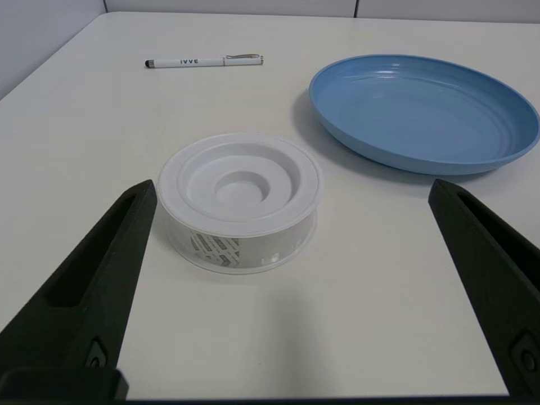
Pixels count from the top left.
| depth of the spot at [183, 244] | 8.6 inches |
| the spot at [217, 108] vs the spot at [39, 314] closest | the spot at [39, 314] |
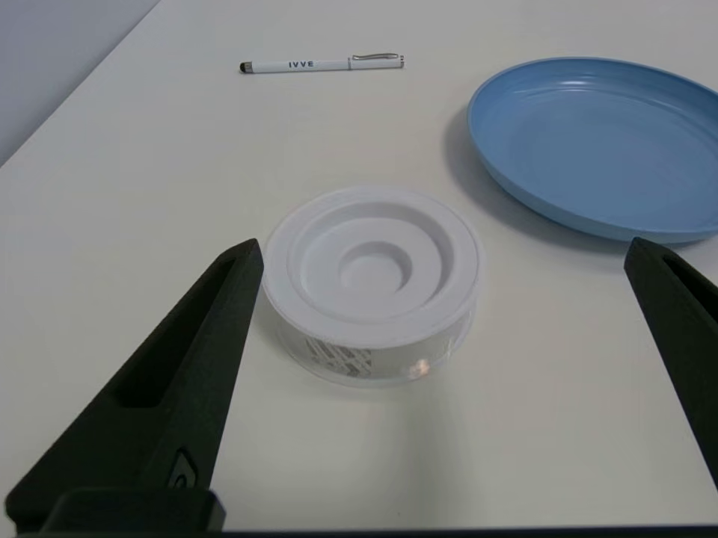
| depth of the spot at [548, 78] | 14.2 inches |
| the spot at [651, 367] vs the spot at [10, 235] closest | the spot at [651, 367] |
